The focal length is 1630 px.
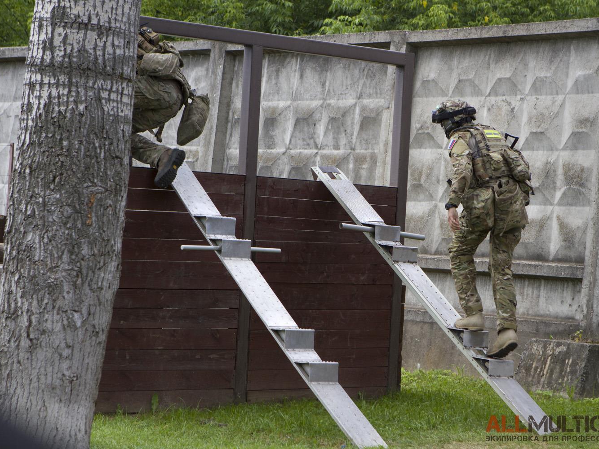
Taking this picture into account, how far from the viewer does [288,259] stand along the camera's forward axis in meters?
13.0

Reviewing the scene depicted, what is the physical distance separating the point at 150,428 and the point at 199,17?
22.2 metres

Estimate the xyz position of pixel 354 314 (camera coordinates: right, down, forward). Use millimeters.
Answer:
(459, 750, 13614)

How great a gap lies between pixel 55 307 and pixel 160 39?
16.6 feet

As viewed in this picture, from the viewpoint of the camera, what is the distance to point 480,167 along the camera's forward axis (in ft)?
38.7

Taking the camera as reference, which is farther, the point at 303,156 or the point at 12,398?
the point at 303,156

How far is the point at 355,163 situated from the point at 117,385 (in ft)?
22.5

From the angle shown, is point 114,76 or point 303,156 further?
point 303,156

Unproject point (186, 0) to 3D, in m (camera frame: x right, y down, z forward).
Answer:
(-2.46, -4.87, 35.33)

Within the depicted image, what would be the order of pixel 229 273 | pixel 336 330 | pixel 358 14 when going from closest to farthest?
pixel 229 273, pixel 336 330, pixel 358 14

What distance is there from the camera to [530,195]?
51.6 ft

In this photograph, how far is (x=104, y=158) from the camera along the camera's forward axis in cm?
779

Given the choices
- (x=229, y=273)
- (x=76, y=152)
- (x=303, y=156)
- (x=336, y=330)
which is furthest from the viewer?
(x=303, y=156)

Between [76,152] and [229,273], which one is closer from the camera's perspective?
[76,152]

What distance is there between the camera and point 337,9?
30933mm

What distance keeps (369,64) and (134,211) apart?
6.72m

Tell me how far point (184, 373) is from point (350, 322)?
197cm

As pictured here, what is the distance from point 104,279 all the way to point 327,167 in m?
5.93

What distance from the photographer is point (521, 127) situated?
631 inches

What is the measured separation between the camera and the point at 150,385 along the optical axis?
1186 cm

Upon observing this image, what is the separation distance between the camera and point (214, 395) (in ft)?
40.6

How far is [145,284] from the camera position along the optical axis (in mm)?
11798

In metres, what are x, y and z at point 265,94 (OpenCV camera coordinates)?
(-0.39, -1.51, 18.93)
